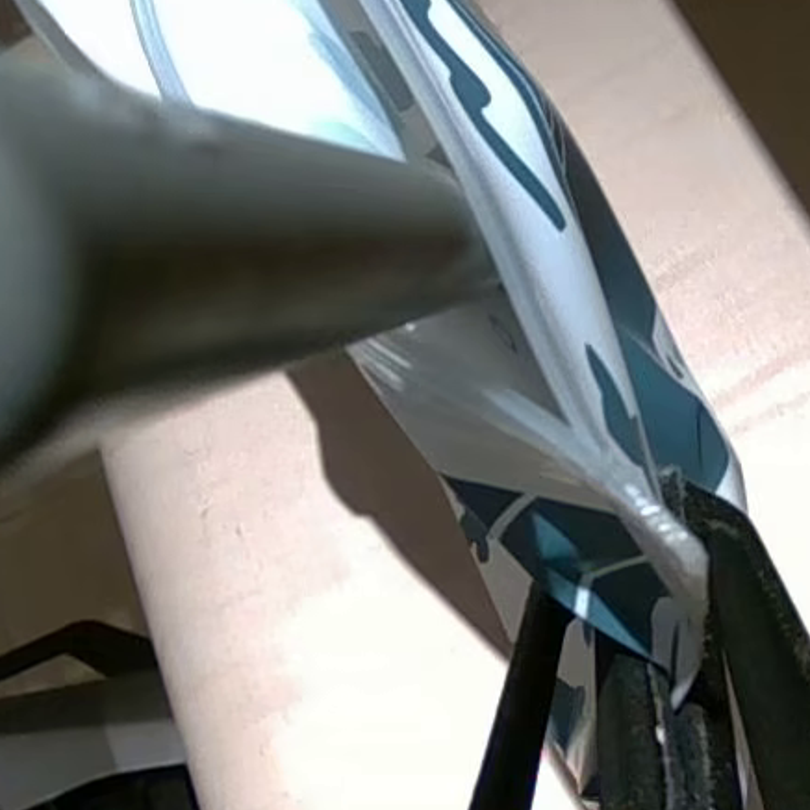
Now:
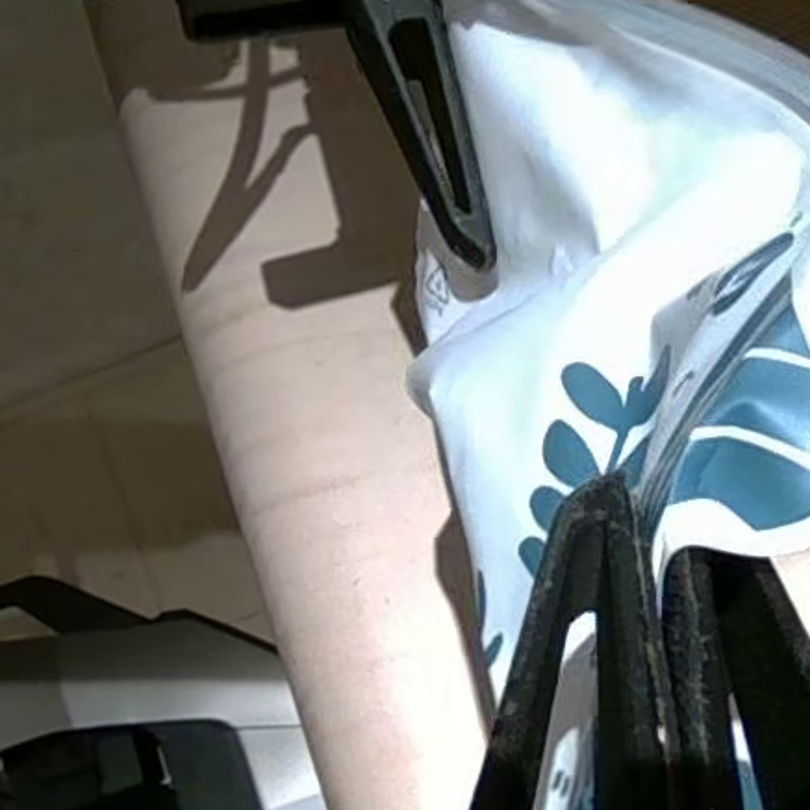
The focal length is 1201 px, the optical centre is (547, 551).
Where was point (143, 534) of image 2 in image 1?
hidden
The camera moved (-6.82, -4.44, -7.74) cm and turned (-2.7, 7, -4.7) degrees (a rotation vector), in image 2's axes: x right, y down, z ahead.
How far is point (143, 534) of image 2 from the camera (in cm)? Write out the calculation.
Same point in image 1: hidden, so can't triangulate
Depth ≈ 126.2 cm
